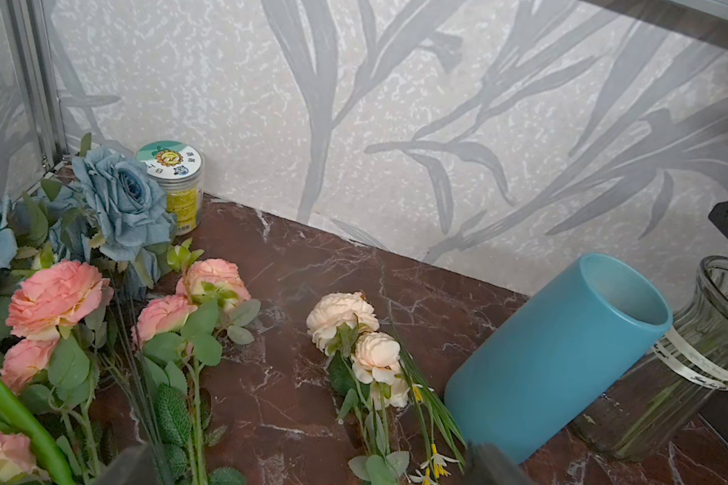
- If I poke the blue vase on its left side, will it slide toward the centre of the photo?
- no
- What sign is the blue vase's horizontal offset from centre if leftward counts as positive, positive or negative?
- negative
